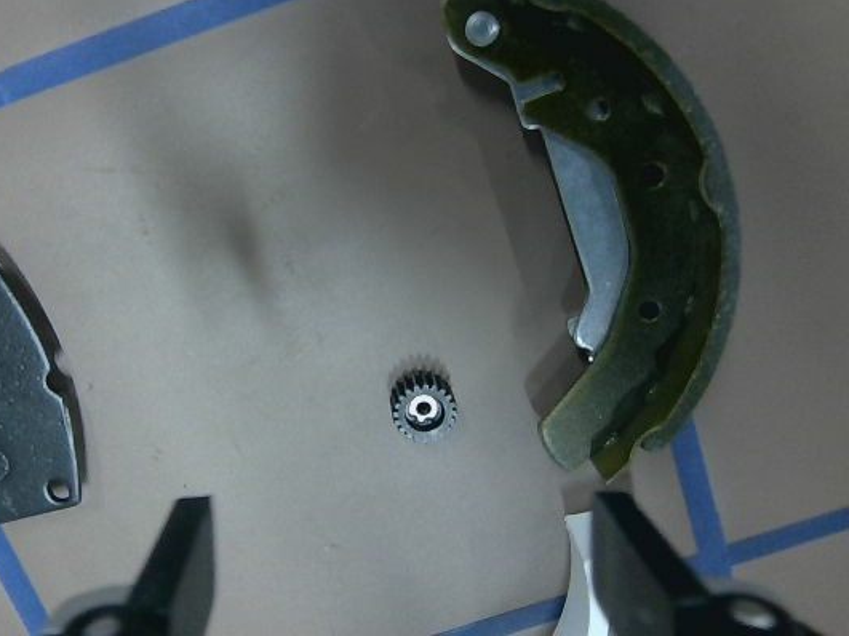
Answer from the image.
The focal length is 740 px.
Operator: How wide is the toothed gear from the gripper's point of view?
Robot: around 2.1 cm
